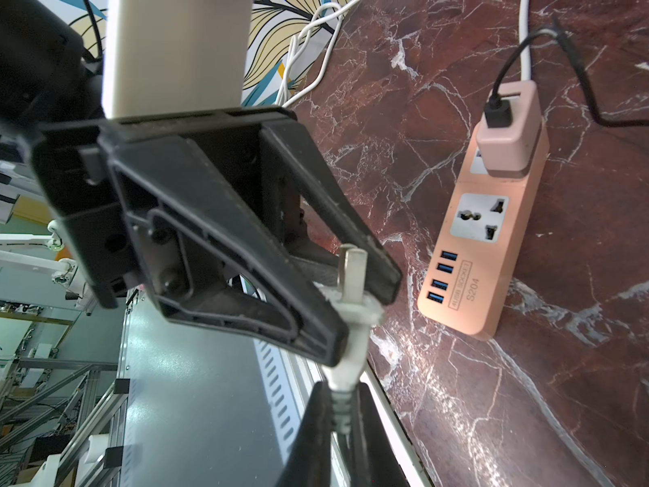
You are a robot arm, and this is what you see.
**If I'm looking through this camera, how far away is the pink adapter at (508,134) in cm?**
Estimated at 15.6 cm.

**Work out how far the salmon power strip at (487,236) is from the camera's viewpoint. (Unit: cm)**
19.1 cm from the camera.

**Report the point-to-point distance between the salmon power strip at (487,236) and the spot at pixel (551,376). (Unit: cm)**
Approximately 9.0 cm.

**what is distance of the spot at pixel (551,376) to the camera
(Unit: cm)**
Somewhere near 16.5 cm.

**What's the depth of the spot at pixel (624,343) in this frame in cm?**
About 14.8 cm from the camera.

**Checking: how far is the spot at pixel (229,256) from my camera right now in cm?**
It's roughly 8.4 cm from the lens.

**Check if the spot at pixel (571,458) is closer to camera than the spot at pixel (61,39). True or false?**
false

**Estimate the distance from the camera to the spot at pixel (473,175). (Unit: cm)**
20.9 cm from the camera.

